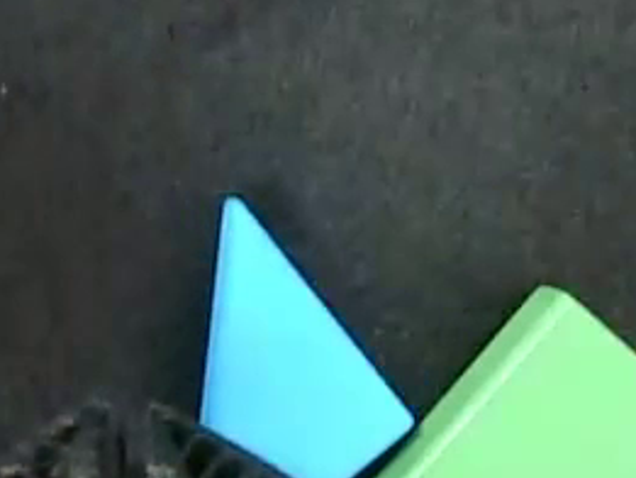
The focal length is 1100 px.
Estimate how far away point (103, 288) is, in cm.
13.6
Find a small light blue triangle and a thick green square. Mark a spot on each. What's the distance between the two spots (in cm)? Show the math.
Small light blue triangle: at (281, 357), depth ≈ 13.0 cm
Thick green square: at (568, 476), depth ≈ 13.5 cm
Difference across the image ≈ 3.8 cm
Depth difference = 13.5 − 13.0 = 0.5 cm
Straight-line distance = √(difference across the image² + depth difference²) = √(3.8² + 0.5²) = 3.8 cm
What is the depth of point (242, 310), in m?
0.130
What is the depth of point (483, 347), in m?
0.140
